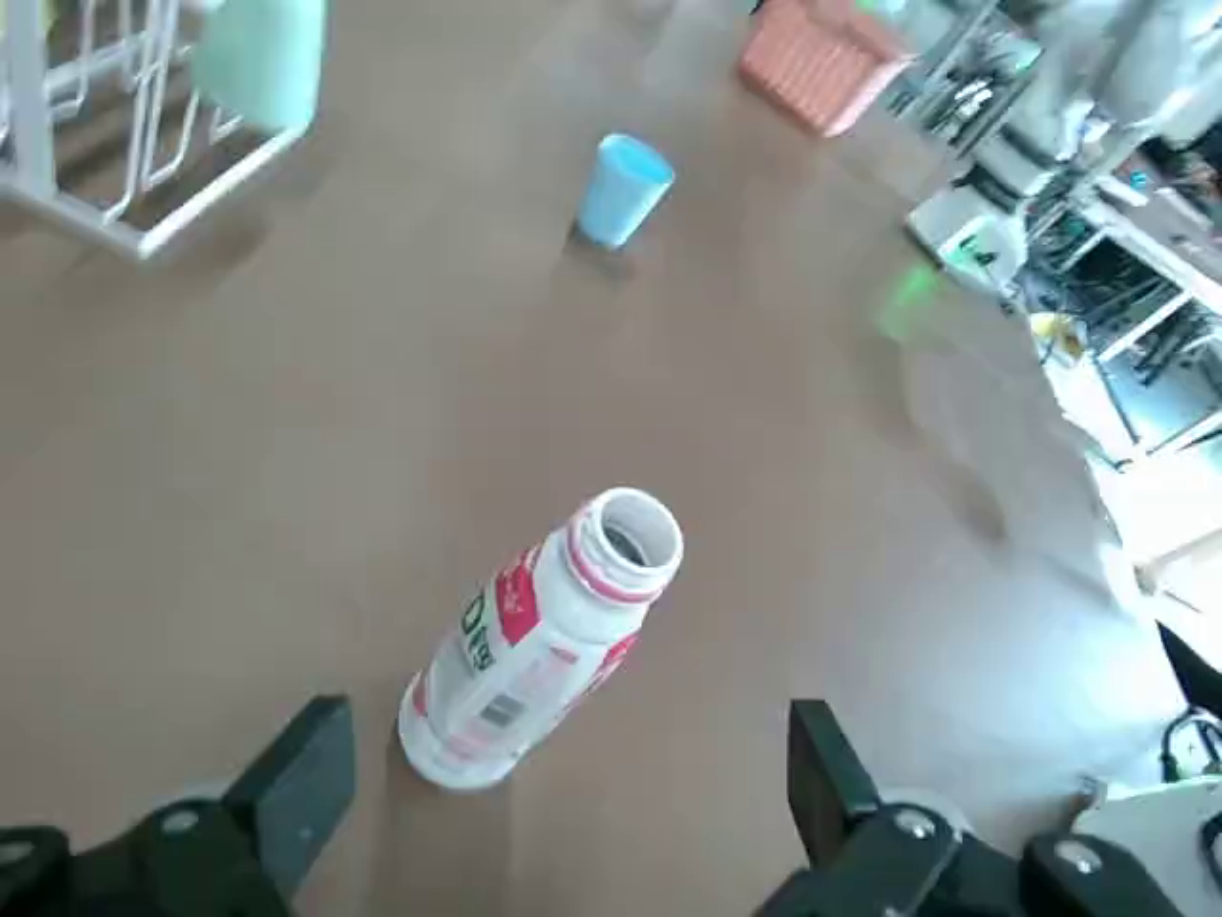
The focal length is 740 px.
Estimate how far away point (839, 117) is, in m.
1.322
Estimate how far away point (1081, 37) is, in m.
1.036
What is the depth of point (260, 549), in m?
0.394
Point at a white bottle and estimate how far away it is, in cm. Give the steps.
Pixel: (539, 640)
Endpoints: (486, 582), (591, 691)
Apparent size = √((591 − 486)² + (691 − 582)²) = 151 px
Real size ≈ 5.9 cm
Distance from the camera = focal length × real size / apparent size = 740 × 5.9 / 151 = 28.9 cm
